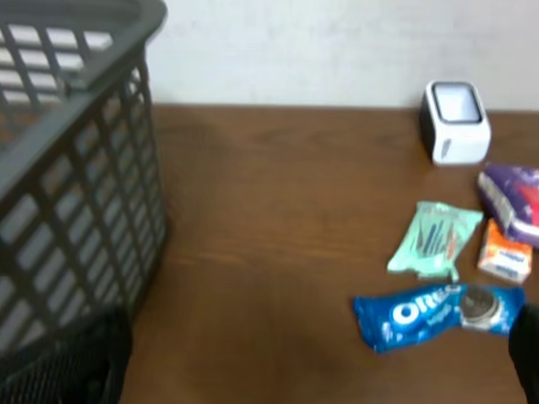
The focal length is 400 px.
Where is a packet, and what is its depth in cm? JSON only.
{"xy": [442, 226], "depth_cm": 49.2}
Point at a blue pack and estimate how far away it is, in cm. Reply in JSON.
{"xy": [402, 318], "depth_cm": 40.9}
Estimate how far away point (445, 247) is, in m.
0.47
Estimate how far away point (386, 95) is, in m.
0.72
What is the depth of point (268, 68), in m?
0.68
